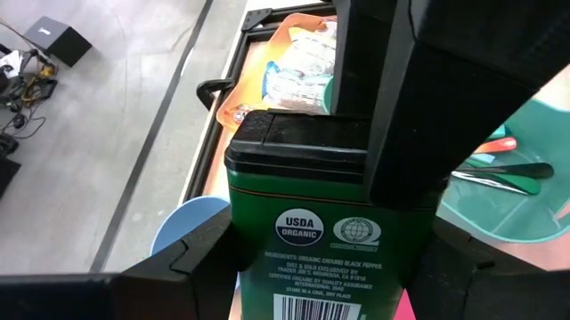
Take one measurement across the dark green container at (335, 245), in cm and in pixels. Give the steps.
Real size ≈ 5.3 cm
Opposite edges: (232, 215), (434, 215)
Apparent size = 434 − 232 = 202 px
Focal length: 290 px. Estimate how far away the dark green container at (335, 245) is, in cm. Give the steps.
Depth = focal length × real size / apparent size = 290 × 5.3 / 202 = 7.6 cm
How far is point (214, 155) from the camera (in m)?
0.524
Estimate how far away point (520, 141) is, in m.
0.365
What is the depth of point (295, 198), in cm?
7.5
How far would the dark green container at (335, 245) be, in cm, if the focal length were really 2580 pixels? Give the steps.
Depth = focal length × real size / apparent size = 2580 × 5.3 / 202 = 67.7 cm
